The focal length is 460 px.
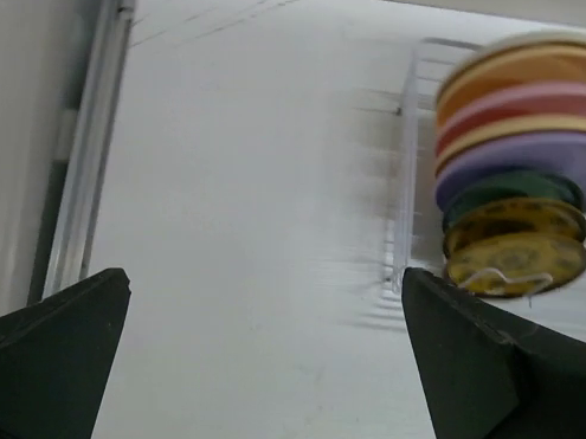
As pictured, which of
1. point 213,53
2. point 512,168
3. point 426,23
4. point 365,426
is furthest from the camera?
point 426,23

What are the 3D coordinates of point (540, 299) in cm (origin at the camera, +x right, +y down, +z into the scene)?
(31.5, 10.3, 59.4)

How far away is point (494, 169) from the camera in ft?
1.591

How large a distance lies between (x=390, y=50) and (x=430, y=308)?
0.608 metres

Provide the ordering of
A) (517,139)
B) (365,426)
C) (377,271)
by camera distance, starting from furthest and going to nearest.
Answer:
(377,271)
(365,426)
(517,139)

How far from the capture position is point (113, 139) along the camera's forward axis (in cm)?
57.9

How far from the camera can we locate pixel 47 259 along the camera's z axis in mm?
561

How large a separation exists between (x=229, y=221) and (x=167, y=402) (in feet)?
0.723

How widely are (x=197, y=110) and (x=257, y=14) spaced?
171 millimetres

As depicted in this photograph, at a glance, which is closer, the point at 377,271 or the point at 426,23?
the point at 377,271

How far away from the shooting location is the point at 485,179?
0.499 m

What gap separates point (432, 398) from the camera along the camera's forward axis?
0.122 m

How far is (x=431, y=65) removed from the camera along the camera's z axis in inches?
26.14

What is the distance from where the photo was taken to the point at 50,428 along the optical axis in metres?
0.099

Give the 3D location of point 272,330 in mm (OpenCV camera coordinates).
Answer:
(-24, 131, 544)

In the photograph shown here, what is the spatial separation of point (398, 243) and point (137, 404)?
363mm

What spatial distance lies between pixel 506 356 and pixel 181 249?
19.81 inches

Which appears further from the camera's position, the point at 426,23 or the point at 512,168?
the point at 426,23

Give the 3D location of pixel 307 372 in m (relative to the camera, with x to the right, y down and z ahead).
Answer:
(0.016, 0.178, 0.536)

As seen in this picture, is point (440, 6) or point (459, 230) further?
point (440, 6)

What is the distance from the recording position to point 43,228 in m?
0.577

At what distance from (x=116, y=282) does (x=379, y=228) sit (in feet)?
1.574

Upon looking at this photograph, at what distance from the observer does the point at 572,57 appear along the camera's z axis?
45.5 centimetres
